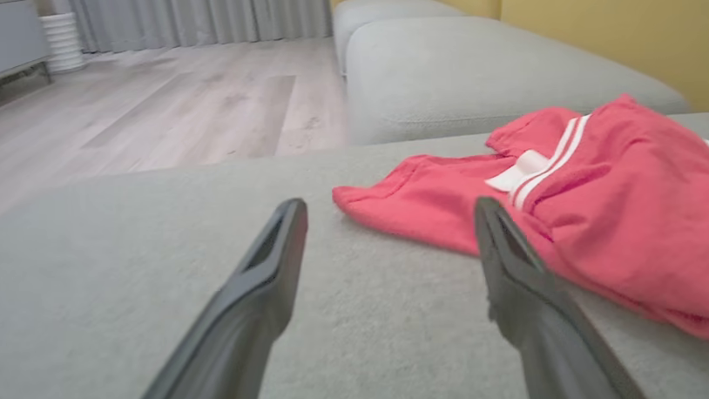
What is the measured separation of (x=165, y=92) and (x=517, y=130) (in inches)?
87.04

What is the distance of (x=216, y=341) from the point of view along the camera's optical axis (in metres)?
0.068

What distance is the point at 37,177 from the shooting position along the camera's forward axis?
1397mm

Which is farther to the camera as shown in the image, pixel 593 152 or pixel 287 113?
pixel 287 113

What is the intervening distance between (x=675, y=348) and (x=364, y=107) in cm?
62.6

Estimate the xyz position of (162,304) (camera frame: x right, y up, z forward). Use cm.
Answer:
(-11.1, -6.1, 25.9)

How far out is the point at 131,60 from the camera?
3.140 meters

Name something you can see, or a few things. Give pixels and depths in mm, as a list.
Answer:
- garment [614, 219]: 210 mm

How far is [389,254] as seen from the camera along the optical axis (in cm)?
27.2

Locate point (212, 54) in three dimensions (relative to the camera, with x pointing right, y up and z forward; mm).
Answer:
(-1016, 1050, 3099)

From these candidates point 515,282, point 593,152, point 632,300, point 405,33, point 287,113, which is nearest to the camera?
point 515,282

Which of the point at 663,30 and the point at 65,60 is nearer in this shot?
the point at 663,30

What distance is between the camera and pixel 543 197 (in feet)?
0.850

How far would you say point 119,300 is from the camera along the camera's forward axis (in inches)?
10.54

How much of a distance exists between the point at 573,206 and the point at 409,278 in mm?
101

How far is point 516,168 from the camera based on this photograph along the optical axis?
1.090 feet

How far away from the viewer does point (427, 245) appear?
0.906 ft

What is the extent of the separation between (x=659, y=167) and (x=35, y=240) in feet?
1.440
